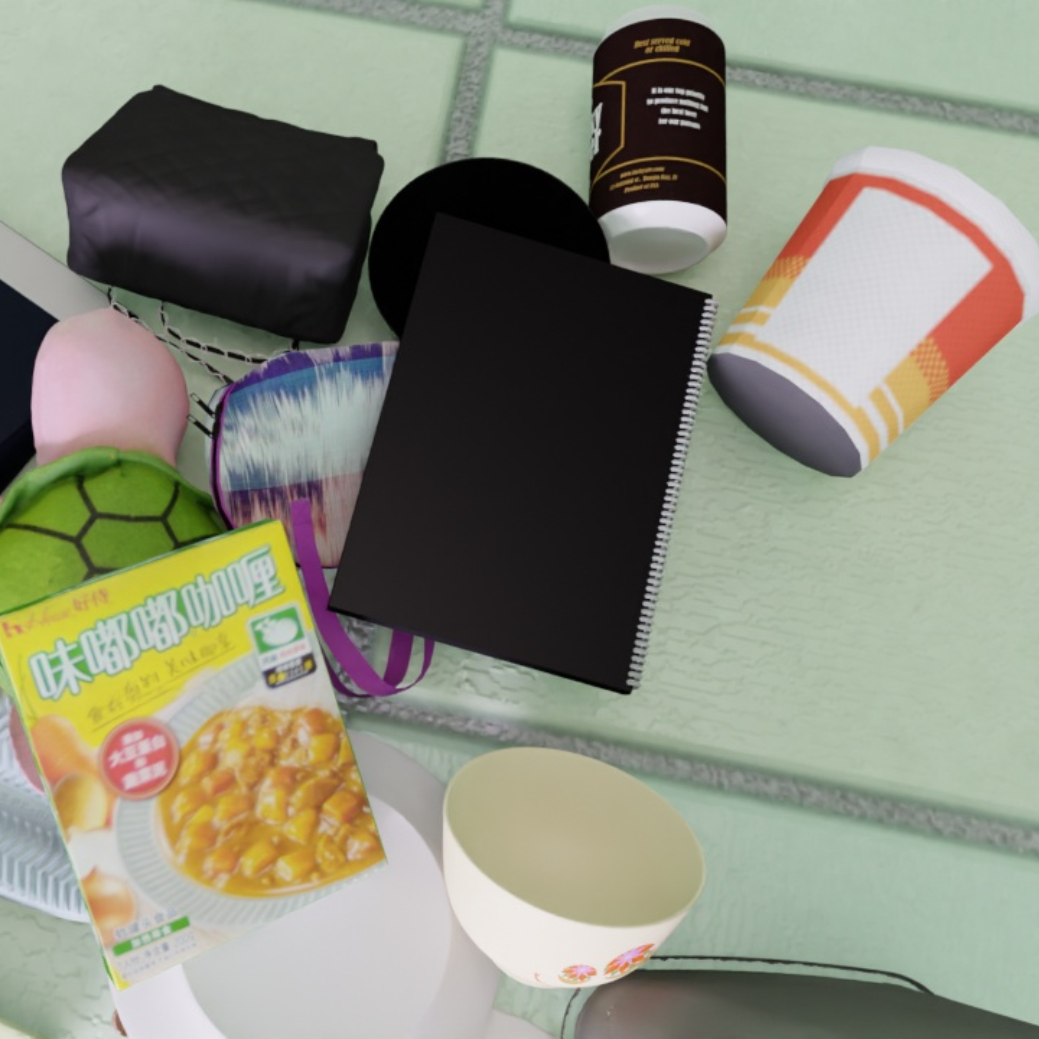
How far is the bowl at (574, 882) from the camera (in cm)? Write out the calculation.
Edge pixels: (442, 867), (705, 867)
True size ≈ 12.0 cm
Apparent size = 705 − 442 = 263 px
Focal length ≈ 1320 px
Distance = focal length × true size / apparent size = 1320 × 12.0 / 263 = 60.2 cm
